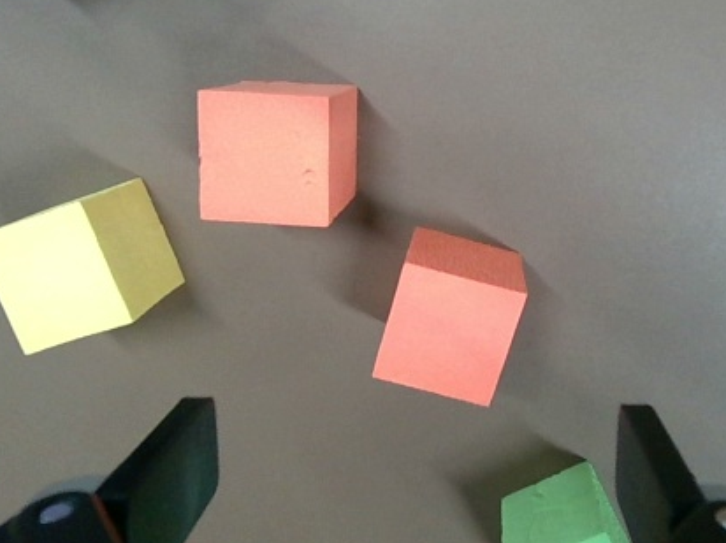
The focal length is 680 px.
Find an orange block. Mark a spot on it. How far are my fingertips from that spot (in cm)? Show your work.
Where the fingertips would meet: pixel (417, 438), depth ~ 16.4 cm
Orange block: pixel (450, 313), depth ~ 32.0 cm
Ahead = object depth - fingertip depth = 32.0 - 16.4 = 15.6 cm
Right of the fingertips ~ 0.6 cm
Down from the fingertips ~ 0.0 cm
Total distance = sqrt(ahead**2 + right**2 + down**2) = sqrt(15.6**2 + 0.6**2 + 0.0**2) = 15.6 cm
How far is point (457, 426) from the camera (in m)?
0.400
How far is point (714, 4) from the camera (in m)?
0.344
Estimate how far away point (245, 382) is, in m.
0.397
